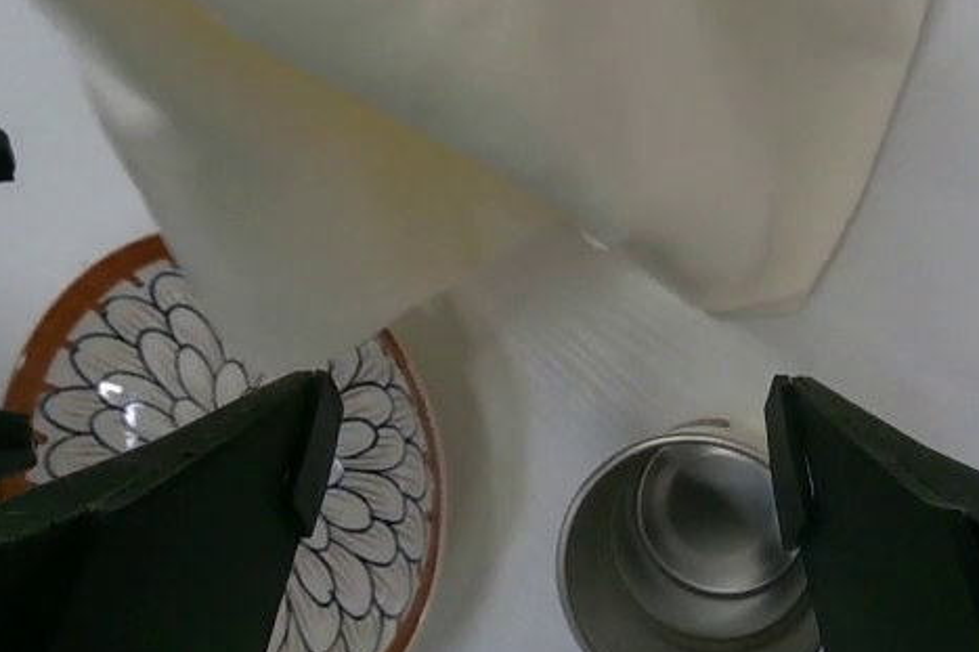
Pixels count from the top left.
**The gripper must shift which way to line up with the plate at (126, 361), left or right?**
left

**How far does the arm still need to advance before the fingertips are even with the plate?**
11.9 centimetres

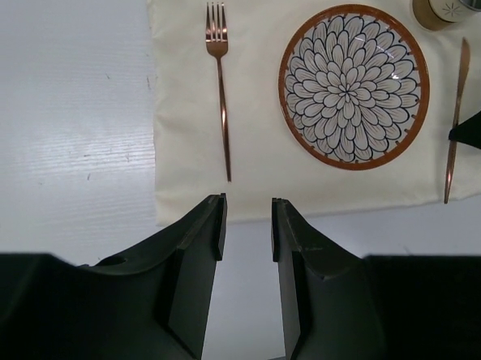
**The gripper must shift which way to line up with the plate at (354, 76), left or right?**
right

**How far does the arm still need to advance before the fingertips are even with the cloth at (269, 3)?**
32.8 centimetres

